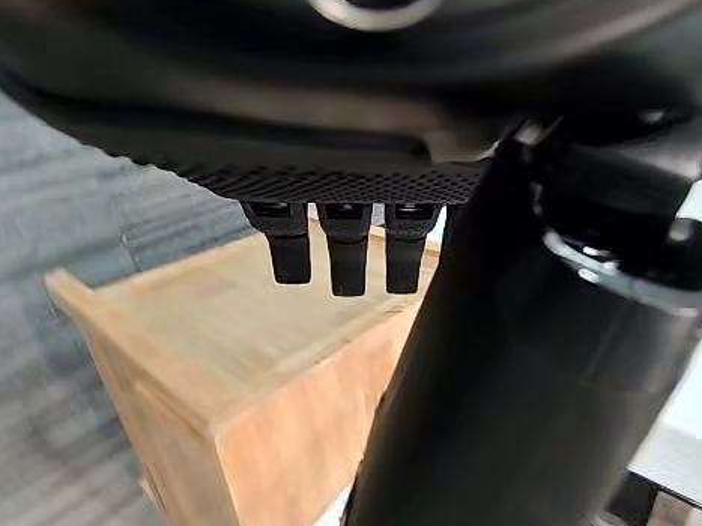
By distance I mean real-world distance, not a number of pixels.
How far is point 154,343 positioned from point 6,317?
0.303 m

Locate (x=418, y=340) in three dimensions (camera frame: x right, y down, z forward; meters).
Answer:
(0.012, 0.014, 0.080)

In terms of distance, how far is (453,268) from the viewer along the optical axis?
73mm

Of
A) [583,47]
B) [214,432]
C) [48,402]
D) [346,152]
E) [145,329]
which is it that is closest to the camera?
[583,47]

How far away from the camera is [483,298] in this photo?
0.068 m

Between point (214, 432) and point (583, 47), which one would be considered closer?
point (583, 47)

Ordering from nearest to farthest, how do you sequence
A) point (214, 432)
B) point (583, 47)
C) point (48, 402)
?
point (583, 47) → point (214, 432) → point (48, 402)

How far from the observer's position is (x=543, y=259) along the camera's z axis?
0.200 ft

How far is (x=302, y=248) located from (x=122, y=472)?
0.788m

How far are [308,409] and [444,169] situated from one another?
0.359m

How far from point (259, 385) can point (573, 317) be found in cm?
35.1

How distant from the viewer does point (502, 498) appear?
0.074 metres

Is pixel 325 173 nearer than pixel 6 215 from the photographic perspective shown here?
Yes

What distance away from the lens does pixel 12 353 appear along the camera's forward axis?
0.633 m

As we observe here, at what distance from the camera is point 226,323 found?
47.5cm

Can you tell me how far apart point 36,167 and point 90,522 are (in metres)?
0.564

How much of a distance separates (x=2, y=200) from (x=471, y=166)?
694 millimetres

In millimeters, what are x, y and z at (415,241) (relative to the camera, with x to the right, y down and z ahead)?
(24, -8, 164)

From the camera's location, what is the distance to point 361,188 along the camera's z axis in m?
0.091

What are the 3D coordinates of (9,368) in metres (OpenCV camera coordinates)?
(-0.454, 0.143, 0.633)

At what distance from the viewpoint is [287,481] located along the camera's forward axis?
0.406 metres

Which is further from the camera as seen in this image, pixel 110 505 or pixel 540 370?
pixel 110 505

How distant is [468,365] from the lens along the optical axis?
7.0cm
